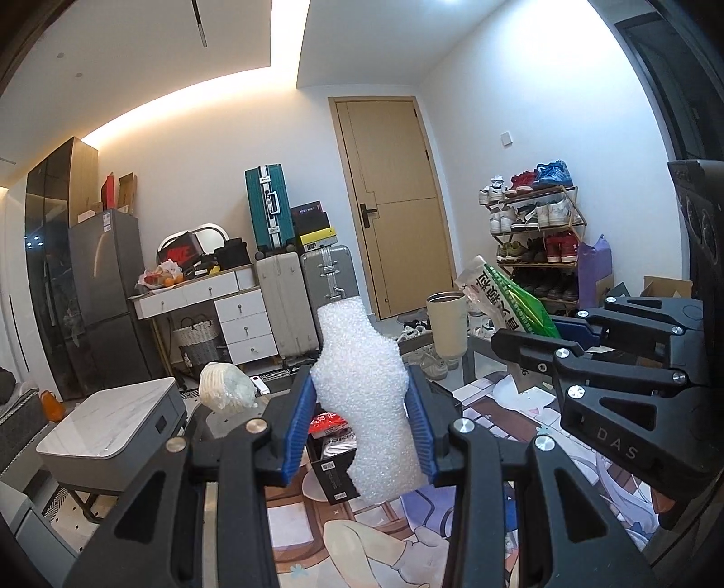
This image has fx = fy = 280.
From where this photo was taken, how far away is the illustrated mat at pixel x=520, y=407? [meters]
0.33 metres
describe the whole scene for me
It's an indoor room seen through a wide-angle lens, with a black gripper with blue pads in front holding a white bubbly-textured piece of packing material over a surface with a cartoon print. A second black gripper arm on the right holds a green and white packet. Behind them are furniture, luggage, a closed wooden door and a rack full of shoes.
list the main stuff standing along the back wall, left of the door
There's a tall dark cabinet, a grey fridge, a white dressing table with drawers and a mirror, and a few suitcases, one of them teal and stacked on top.
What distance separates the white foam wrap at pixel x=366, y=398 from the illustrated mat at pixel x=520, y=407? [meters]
0.35 metres
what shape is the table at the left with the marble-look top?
It's a boxy rectangular table with rounded corners.
